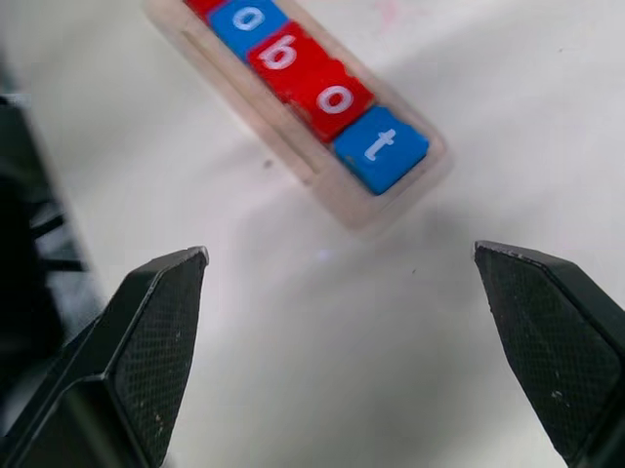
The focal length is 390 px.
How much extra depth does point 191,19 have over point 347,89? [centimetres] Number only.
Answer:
3
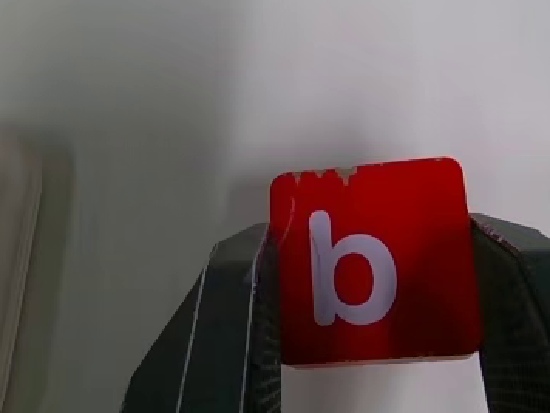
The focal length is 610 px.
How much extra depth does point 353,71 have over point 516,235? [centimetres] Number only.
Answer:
6
